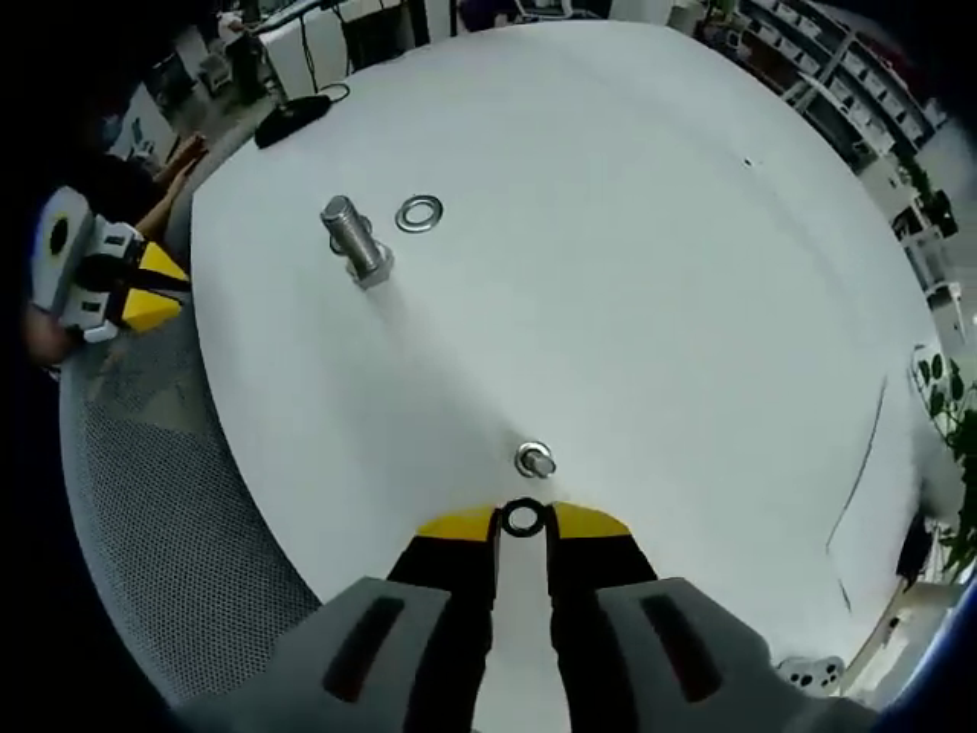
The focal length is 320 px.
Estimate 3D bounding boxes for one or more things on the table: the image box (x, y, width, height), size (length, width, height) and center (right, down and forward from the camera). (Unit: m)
- silver metal bolt: [321, 195, 71, 94]; [0.026, 0.024, 0.068]; [-0.080, -0.072, 0.177] m

